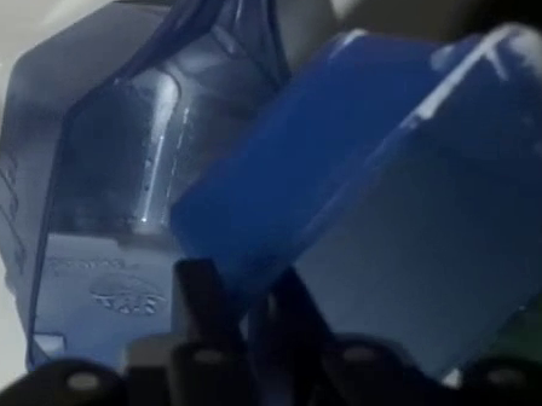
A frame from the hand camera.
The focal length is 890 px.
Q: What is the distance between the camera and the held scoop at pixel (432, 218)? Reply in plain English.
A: It's 17.4 cm away.
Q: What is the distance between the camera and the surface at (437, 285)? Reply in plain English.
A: It's 18.0 cm away.
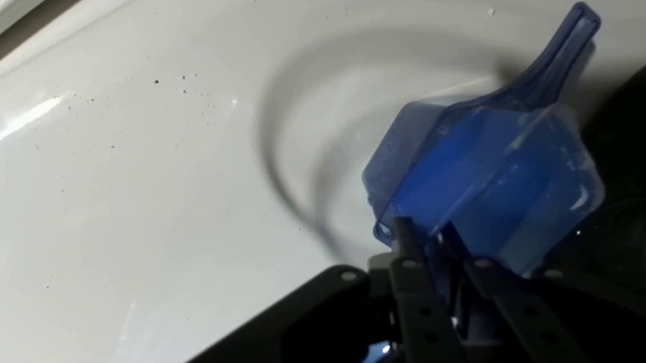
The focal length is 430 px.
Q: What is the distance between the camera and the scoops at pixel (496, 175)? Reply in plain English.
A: It's 15.6 cm away.
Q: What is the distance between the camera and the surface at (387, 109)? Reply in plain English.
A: It's 24.1 cm away.
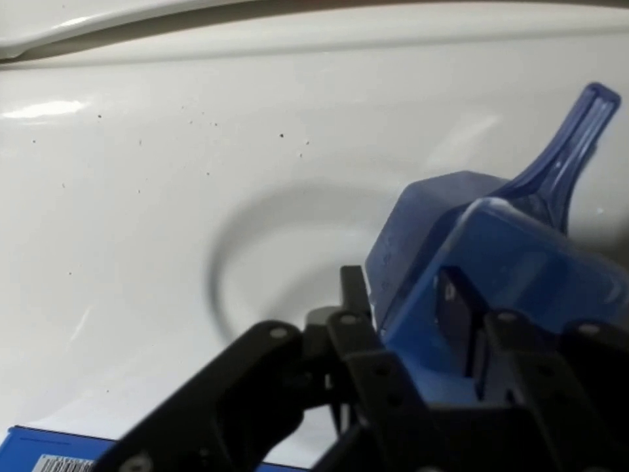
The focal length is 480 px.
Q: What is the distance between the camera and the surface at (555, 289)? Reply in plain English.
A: It's 17.3 cm away.
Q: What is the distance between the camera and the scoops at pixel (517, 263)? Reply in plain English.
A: It's 17.3 cm away.
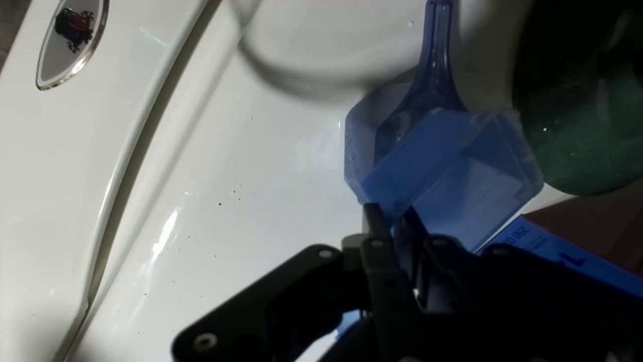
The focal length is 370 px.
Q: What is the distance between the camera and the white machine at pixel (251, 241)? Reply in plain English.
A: It's 26.8 cm away.
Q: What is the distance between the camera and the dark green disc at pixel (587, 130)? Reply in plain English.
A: It's 31.8 cm away.
